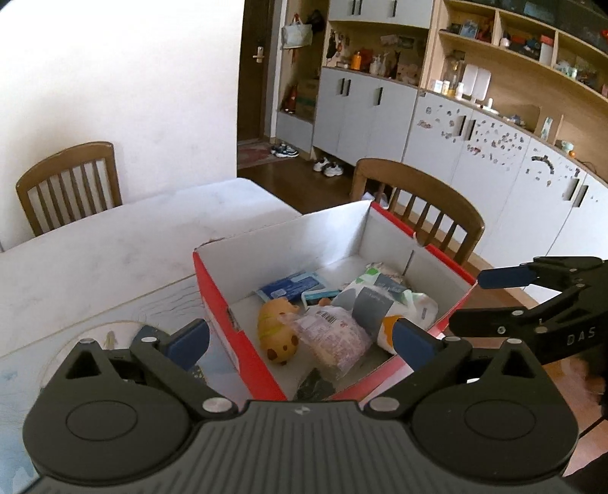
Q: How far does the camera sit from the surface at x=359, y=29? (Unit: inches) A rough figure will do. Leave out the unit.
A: 76
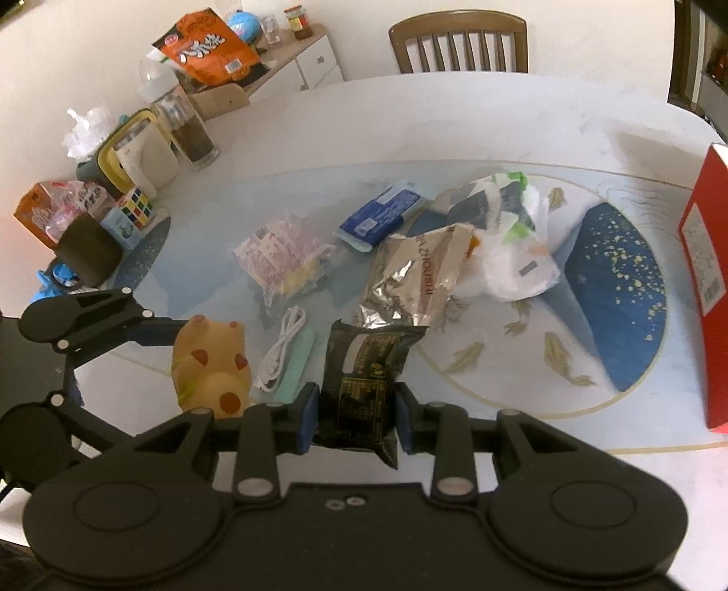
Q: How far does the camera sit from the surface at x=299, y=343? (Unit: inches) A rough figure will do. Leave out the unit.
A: 11
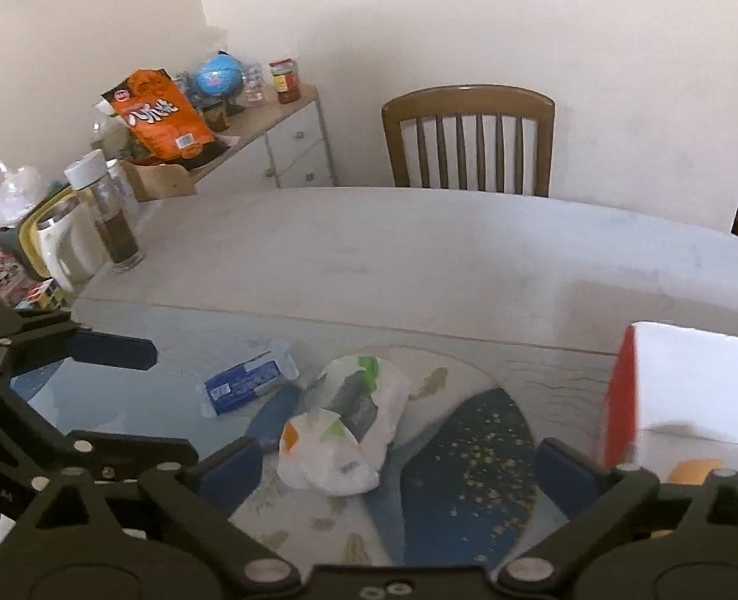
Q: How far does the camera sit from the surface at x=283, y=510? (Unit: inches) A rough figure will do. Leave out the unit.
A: 12
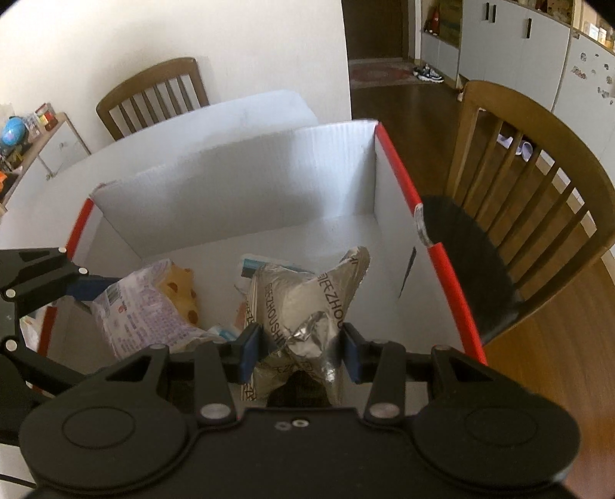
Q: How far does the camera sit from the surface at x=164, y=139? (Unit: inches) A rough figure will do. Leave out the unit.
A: 18
